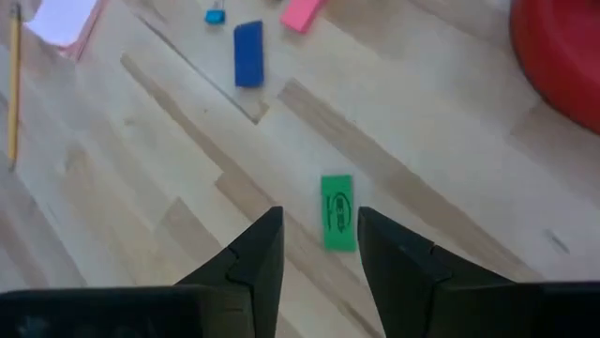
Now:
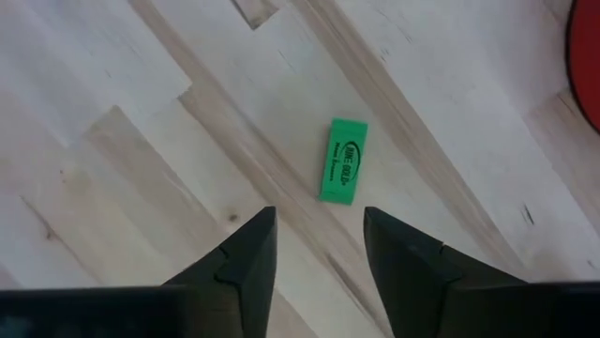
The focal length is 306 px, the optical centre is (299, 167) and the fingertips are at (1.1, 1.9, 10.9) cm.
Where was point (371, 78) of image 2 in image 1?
[348, 138]
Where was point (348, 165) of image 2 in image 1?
[341, 214]
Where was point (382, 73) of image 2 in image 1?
[357, 132]
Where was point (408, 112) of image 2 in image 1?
[386, 159]
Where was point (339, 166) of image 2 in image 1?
[334, 216]
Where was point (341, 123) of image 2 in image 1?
[328, 179]
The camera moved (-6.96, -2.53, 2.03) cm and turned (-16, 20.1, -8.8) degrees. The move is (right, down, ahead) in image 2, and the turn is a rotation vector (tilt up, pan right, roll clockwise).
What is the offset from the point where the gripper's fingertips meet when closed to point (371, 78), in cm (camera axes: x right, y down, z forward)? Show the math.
Same point in image 1: (348, 138)
Lens distortion: small
Corrected for the turn = (348, 138) rotated by (16, -20.1, 8.8) degrees = (250, 46)
Shift in x = 250 − 371 = -121 px
Pixels from centre = 250 − 299 = -49 px
Depth = (focal length × move right − pixels from centre × move ahead) ÷ shift = (306 × (-6.96) − (-49) × 2.03) ÷ (-121) = (-2129.76 − (-99.47)) ÷ (-121) = -2030.29 ÷ (-121) = 16.8 cm
Right of the camera = (x − centre x) × depth ÷ focal length = (371 − 299) × 16.8 ÷ 306 = 4.0 cm
Down from the camera = (y − centre y) × depth ÷ focal length = (78 − 167) × 16.8 ÷ 306 = -4.9 cm
Offset = (right, down, depth) − fingertips = (4.0, -4.9, 16.8) − (1.1, 1.9, 10.9) = (2.9, -6.8, 5.9) cm
Between the fingers? no
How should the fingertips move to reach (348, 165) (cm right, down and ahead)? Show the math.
Same point in image 1: (341, 214)
Lens distortion: small
Corrected for the turn = (341, 214) rotated by (16, -20.1, 8.8) degrees = (231, 125)
Shift in x = 231 − 348 = -117 px
Pixels from centre = 231 − 299 = -68 px
Depth = (focal length × move right − pixels from centre × move ahead) ÷ shift = (306 × (-6.96) − (-68) × 2.03) ÷ (-117) = (-2129.76 − (-138.04)) ÷ (-117) = -1991.72 ÷ (-117) = 17.0 cm
Right of the camera = (x − centre x) × depth ÷ focal length = (348 − 299) × 17.0 ÷ 306 = 2.7 cm
Down from the camera = (y − centre y) × depth ÷ focal length = (165 − 167) × 17.0 ÷ 306 = -0.1 cm
Offset = (right, down, depth) − fingertips = (2.7, -0.1, 17.0) − (1.1, 1.9, 10.9) = (1.6, -2.0, 6.1) cm
Between the fingers? no
